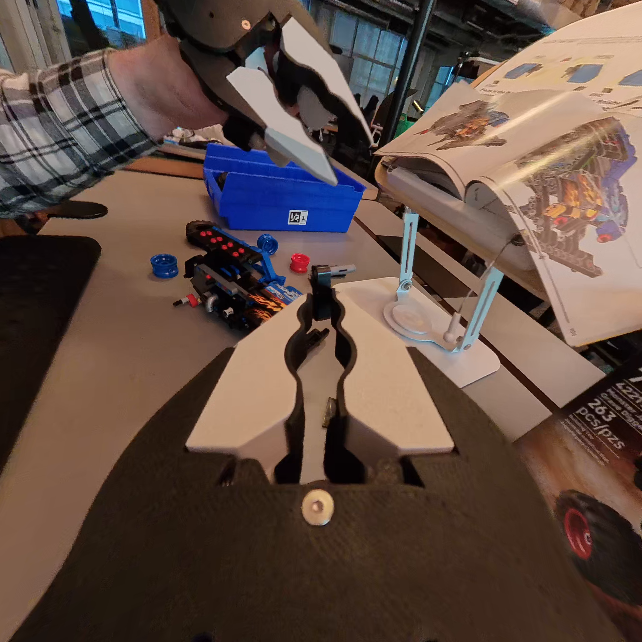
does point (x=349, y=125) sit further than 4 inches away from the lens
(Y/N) Y.
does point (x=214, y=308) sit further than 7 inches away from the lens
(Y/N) Y.
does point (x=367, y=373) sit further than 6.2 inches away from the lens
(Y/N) N.
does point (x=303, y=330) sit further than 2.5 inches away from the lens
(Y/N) Y.
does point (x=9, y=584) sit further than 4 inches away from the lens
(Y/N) Y.
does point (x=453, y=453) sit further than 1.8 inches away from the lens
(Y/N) Y.
